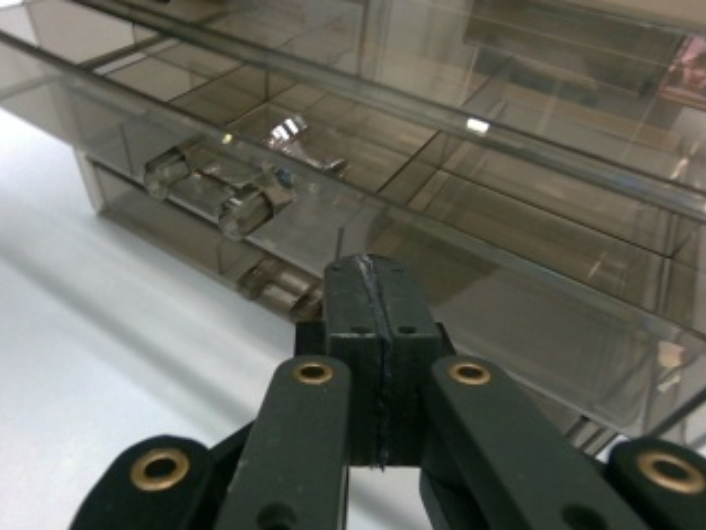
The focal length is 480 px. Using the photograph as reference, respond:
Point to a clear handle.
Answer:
(212, 182)

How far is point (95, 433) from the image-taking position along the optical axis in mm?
155

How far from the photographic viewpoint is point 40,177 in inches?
9.61

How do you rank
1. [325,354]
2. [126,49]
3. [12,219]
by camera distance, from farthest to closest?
[12,219] → [126,49] → [325,354]

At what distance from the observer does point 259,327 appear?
7.61 inches

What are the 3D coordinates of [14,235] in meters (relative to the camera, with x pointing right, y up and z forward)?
(-0.158, 0.014, 0.214)

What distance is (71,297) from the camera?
193 millimetres

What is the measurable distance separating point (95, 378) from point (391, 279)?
5.21 inches

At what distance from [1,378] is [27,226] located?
85 mm

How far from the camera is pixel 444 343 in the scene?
0.08 metres

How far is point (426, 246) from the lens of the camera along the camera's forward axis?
0.315 ft

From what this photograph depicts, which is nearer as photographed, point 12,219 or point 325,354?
point 325,354

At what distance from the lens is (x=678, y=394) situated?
84 millimetres

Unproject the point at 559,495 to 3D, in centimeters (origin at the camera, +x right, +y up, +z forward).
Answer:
(2.1, -2.3, 4.9)

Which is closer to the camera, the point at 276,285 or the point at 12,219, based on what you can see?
the point at 276,285

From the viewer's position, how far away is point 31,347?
0.573 ft

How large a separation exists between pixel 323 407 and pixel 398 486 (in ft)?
0.36

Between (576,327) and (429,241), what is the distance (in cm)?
3.1
